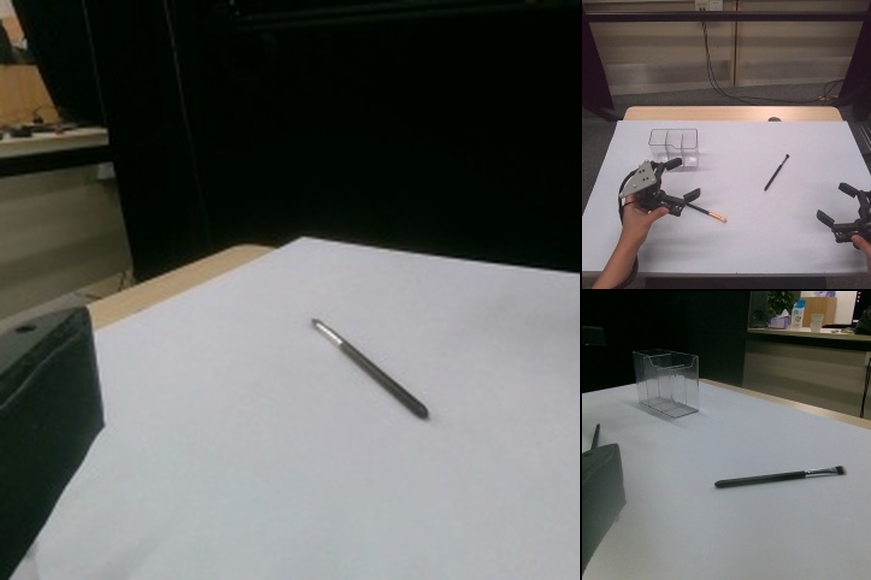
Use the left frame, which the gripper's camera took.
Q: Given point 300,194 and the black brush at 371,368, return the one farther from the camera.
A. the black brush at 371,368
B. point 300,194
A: B
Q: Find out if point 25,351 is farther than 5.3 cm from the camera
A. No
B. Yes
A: B
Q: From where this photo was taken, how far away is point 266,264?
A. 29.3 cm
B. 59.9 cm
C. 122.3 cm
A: B
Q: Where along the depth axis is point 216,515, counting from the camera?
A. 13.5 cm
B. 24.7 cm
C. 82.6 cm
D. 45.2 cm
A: B
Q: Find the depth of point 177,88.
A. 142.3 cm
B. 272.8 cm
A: A
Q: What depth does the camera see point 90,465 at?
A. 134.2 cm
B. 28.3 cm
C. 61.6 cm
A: B
